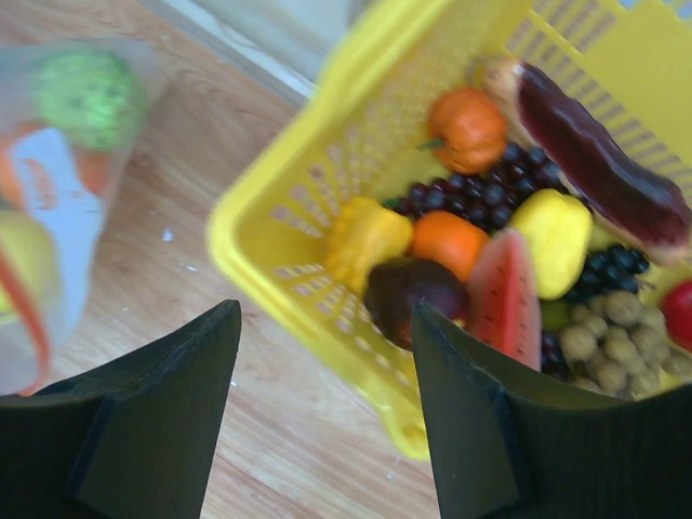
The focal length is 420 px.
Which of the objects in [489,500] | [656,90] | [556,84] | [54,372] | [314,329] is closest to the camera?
[489,500]

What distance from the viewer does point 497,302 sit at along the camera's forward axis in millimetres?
310

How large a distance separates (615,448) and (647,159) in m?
0.408

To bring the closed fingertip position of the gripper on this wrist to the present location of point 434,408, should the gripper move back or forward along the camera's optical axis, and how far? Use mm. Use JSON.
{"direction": "back", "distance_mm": 34}

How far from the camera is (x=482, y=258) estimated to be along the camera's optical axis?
13.58 inches

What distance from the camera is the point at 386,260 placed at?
0.368 metres

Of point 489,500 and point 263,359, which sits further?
point 263,359

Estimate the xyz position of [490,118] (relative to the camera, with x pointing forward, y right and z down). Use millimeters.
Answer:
(370, 130, -122)

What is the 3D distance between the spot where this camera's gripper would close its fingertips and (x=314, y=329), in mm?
49

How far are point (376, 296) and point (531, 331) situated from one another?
11.9cm

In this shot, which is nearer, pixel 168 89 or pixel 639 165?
pixel 639 165

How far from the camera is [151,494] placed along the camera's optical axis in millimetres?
81

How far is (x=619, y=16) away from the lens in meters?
0.288

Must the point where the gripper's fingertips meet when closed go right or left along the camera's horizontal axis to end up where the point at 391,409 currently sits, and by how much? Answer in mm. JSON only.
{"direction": "right", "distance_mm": 30}

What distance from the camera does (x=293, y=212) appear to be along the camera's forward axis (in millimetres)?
264

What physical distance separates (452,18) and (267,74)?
20.3 cm

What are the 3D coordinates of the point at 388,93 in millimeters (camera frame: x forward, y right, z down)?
(253, 28, -98)

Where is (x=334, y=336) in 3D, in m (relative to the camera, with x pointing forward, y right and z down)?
(0.203, -0.004, 0.039)

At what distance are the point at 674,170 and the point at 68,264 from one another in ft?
1.467

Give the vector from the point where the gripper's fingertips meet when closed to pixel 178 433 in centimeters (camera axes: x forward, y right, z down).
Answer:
(-5.6, -3.0, 2.0)

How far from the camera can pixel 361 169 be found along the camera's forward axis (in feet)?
1.107

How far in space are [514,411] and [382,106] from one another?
0.230 m

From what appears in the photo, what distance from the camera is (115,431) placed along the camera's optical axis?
0.221 feet

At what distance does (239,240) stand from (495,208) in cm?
27.0

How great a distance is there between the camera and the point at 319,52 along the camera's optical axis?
0.437 metres

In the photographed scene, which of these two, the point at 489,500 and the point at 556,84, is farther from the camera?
the point at 556,84

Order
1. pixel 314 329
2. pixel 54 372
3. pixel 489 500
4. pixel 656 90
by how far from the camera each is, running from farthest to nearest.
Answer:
pixel 54 372, pixel 656 90, pixel 314 329, pixel 489 500
